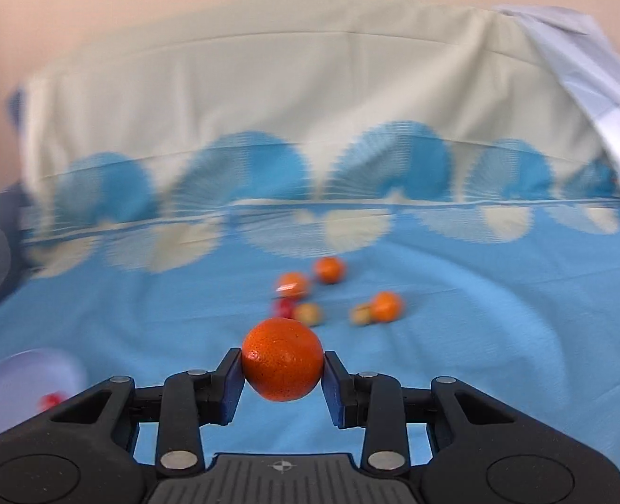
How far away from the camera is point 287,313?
402 millimetres

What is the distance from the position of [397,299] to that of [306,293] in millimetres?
113

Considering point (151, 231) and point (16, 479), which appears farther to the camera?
point (151, 231)

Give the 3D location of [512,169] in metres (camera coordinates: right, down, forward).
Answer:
(0.445, -0.186, 0.668)

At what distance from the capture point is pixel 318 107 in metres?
0.61

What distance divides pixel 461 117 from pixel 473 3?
32.4cm

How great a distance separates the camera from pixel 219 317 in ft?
1.39

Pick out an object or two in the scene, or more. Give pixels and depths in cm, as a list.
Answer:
- plate (28, 384): 30.4 cm

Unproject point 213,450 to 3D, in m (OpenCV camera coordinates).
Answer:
(-0.080, 0.169, 0.259)

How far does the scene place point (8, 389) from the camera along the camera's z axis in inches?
11.41

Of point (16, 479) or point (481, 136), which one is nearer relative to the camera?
point (16, 479)

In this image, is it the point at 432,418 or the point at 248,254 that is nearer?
the point at 432,418

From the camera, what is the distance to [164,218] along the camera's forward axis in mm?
639

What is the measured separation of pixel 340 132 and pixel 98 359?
52.6 cm

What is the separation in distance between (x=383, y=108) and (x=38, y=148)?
27.19 inches

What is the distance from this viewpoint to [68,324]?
406 millimetres

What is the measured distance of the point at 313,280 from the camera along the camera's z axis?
47.9 cm

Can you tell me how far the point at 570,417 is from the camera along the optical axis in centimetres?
24.4
